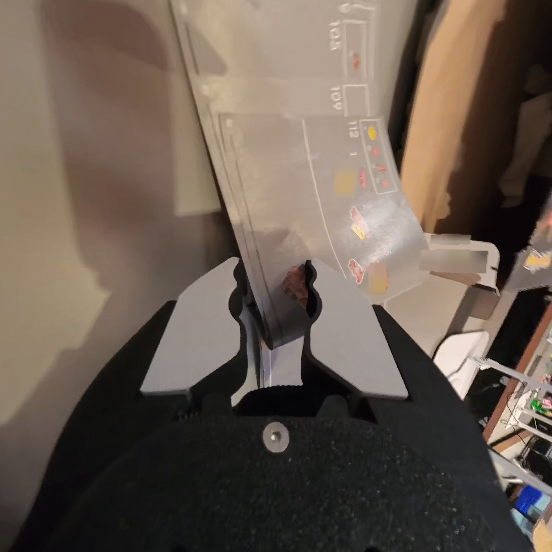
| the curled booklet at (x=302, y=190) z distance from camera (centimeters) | 15 |
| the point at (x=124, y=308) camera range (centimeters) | 14 |
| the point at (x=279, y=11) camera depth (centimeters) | 13 |
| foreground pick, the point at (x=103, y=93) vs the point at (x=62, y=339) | point at (x=103, y=93) |
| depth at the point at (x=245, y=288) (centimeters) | 14 |
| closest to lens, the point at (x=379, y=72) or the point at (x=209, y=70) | point at (x=209, y=70) |
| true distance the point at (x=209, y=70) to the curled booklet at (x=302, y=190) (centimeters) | 8 |
